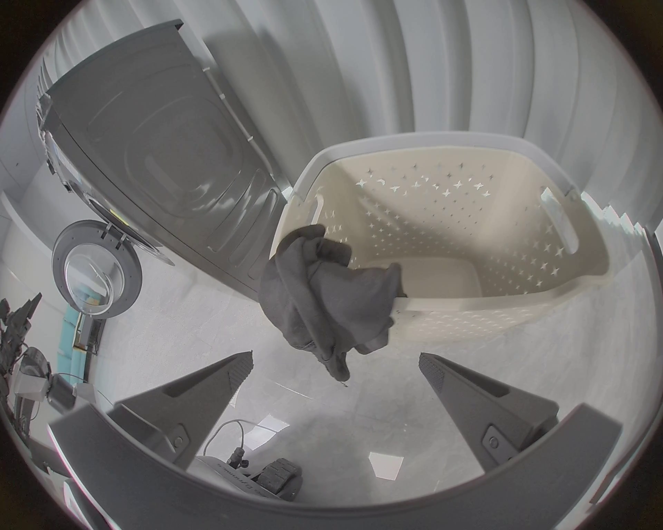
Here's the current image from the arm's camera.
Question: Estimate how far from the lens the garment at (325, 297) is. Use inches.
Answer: 5.3 inches

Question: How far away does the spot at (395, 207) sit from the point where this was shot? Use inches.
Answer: 14.2 inches

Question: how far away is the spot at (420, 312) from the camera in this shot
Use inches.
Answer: 6.2 inches

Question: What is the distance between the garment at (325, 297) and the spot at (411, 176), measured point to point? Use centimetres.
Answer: 28.3 centimetres

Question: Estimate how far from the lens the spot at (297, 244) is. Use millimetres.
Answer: 158 millimetres

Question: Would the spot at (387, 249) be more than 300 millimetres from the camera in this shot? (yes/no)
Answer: yes

